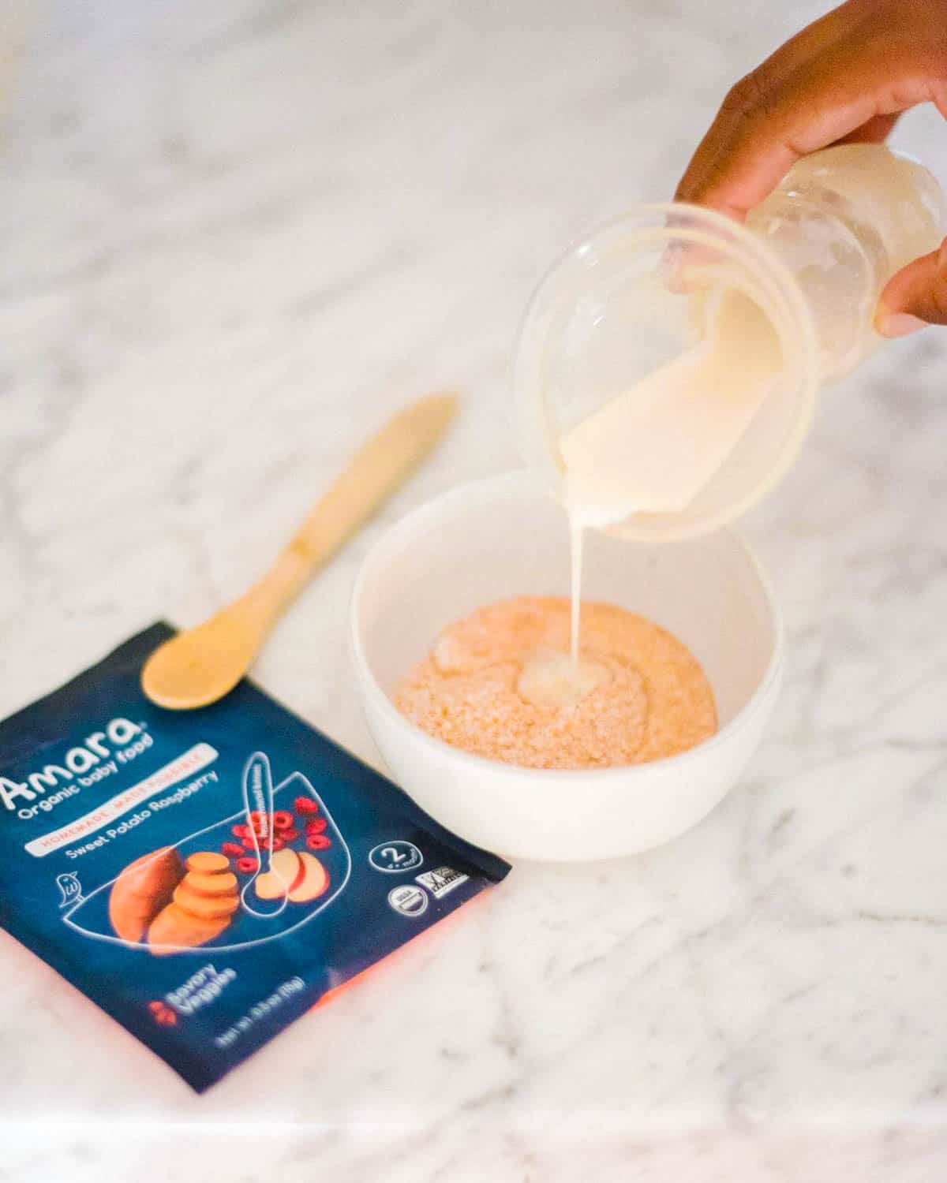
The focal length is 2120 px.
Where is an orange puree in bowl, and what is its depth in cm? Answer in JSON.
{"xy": [554, 695], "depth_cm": 54.7}
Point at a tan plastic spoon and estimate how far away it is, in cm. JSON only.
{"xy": [295, 567], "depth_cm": 60.3}
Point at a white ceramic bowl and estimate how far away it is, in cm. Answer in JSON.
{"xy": [535, 562], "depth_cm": 58.7}
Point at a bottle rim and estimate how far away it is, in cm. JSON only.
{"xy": [638, 243], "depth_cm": 50.8}
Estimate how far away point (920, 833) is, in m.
0.540
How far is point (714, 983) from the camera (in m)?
0.506
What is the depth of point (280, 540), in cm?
62.2
